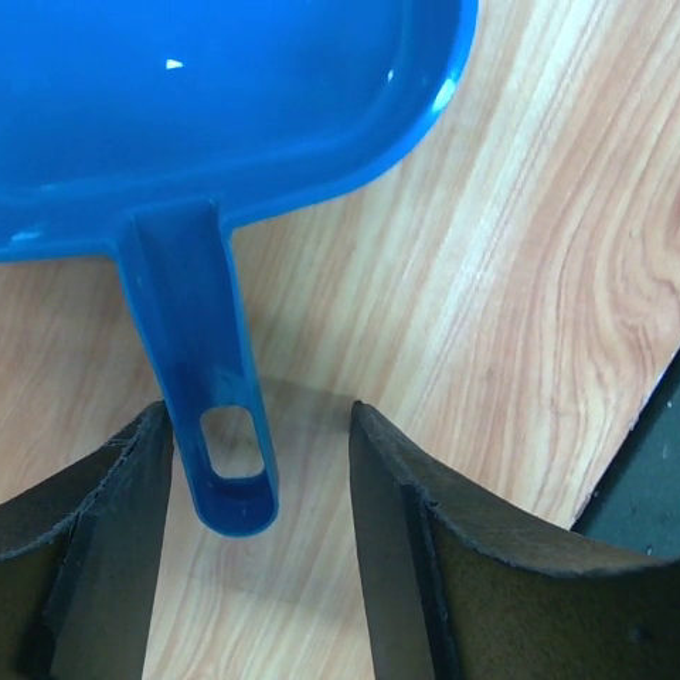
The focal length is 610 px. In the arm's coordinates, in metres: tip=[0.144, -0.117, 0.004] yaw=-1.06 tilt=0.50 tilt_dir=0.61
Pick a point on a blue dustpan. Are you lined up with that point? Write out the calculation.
Blue dustpan: at (40, 128)
Where the gripper would land: (260, 417)
Error right in the image ≈ -0.044 m
Error up in the image ≈ 0.066 m
Image right, in the arm's axes = (cos(yaw), sin(yaw)) = (cos(-1.06), sin(-1.06)) = (0.489, -0.872)
Image up, in the arm's axes = (-sin(yaw), cos(yaw)) = (0.872, 0.489)
Move = error right * image right + error up * image up = -0.044 * (0.489, -0.872) + 0.066 * (0.872, 0.489) = (0.036, 0.071) m
Goal = tip + move = (0.144, -0.117) + (0.036, 0.071) = (0.180, -0.046) m
Length of the move = sqrt(0.036^2 + 0.071^2) = 0.080 m
Lined up (within 0.02 m)? 0.080 >= 0.02, so no
